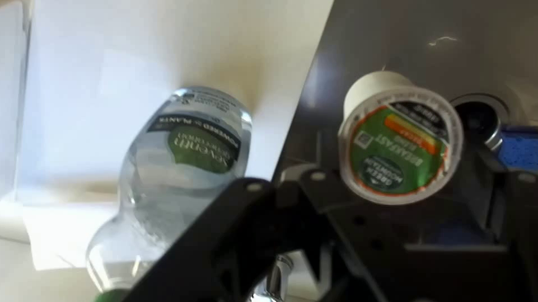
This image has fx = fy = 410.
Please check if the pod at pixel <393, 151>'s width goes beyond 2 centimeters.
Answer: Yep.
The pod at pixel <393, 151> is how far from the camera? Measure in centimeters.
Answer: About 15.9 centimeters from the camera.
